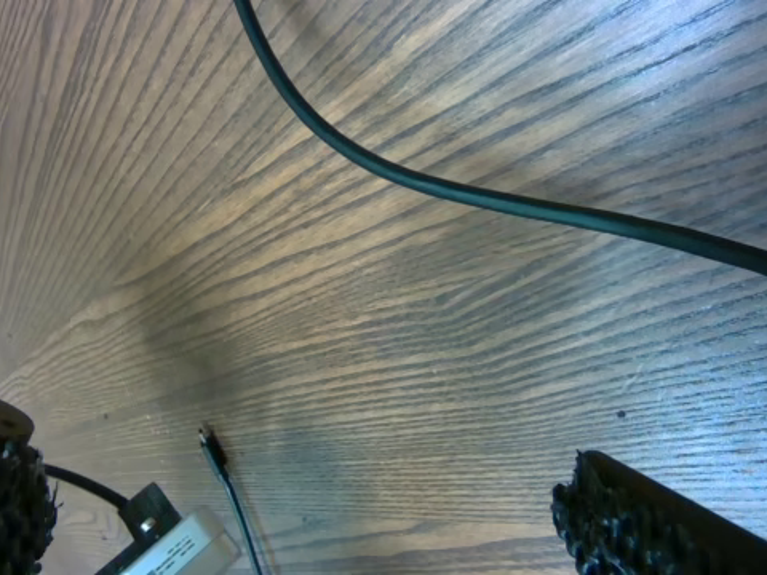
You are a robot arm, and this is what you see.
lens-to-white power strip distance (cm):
19
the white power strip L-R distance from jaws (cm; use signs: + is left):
5
